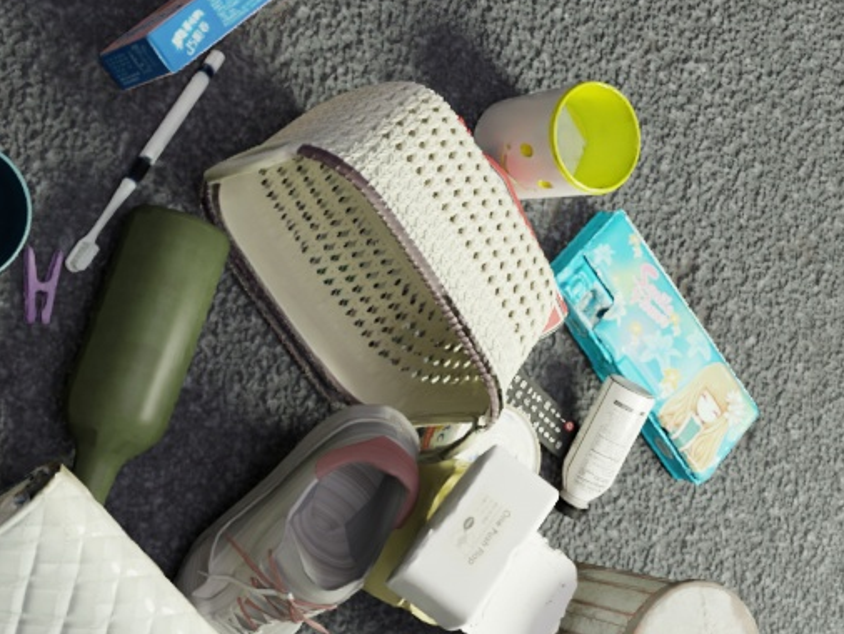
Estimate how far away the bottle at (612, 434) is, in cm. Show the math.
Edge pixels: (634, 383), (568, 505)
Physical size ≈ 10.9 cm
Apparent size = √((634 − 568)² + (505 − 383)²) = 139 px
Focal length ≈ 1530 px
Distance from the camera = focal length × physical size / apparent size = 1530 × 10.9 / 139 = 120.0 cm
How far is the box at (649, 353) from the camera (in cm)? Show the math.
Edge pixels: (574, 239), (723, 459)
Physical size ≈ 21.6 cm
Apparent size = √((723 − 574)² + (459 − 239)²) = 266 px
Distance from the camera = focal length × physical size / apparent size = 1530 × 21.6 / 266 = 124.2 cm
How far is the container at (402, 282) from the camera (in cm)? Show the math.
Edge pixels: (306, 110), (489, 424)
Physical size ≈ 24.7 cm
Apparent size = √((489 − 306)² + (424 − 110)²) = 363 px
Distance from the camera = focal length × physical size / apparent size = 1530 × 24.7 / 363 = 104.1 cm
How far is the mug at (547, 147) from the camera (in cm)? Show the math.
Edge pixels: (475, 139), (641, 139)
Physical size ≈ 12.6 cm
Apparent size = 641 − 475 = 166 px
Distance from the camera = focal length × physical size / apparent size = 1530 × 12.6 / 166 = 116.1 cm
